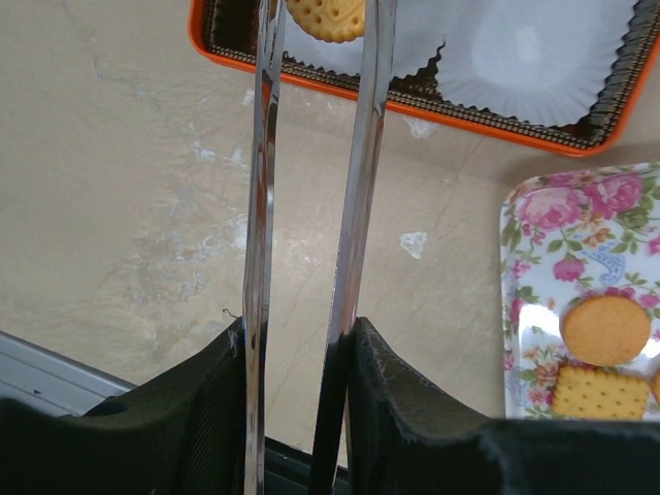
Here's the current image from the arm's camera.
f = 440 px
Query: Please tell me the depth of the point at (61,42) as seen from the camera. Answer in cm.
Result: About 29.2 centimeters.
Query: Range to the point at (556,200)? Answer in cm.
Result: About 23.9 centimeters.
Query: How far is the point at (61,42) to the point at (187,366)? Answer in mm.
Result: About 292 millimeters.
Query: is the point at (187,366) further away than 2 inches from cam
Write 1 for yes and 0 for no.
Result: 1
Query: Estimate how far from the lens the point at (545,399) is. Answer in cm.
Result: About 26.9 centimeters.
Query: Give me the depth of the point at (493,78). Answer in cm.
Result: About 22.9 centimeters.
